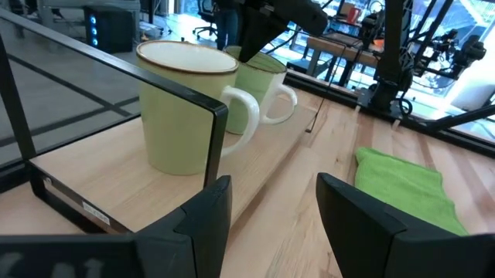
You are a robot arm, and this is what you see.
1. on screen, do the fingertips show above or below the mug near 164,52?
below
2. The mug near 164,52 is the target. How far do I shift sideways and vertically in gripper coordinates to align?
left 3.7 inches, up 2.1 inches
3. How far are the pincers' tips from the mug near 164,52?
roughly 7.5 inches
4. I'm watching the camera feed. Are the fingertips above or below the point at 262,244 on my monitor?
above
